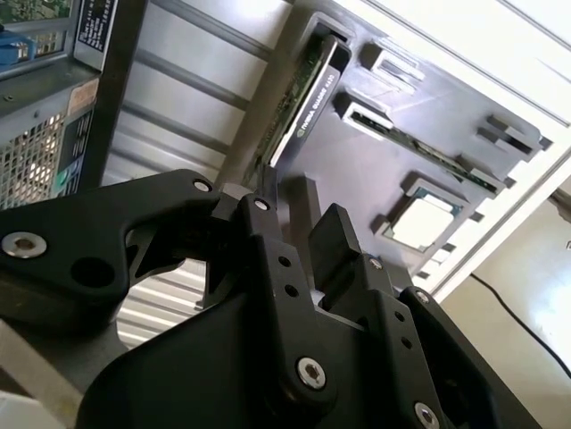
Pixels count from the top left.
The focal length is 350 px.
How far is point (145, 163) from me, looking through this camera?
Answer: approximately 28.6cm
Find the distance between point (301, 221) and the camera.
Answer: approximately 24.9cm
How far off is point (530, 272) from whoever took this picture?
Answer: approximately 156.7cm
Which has the larger depth value, point (116, 370) or point (253, 97)?
Answer: point (253, 97)
For this image, is the camera closer to point (184, 281) or not, when compared with point (158, 73)? Answer yes or no.
Answer: no
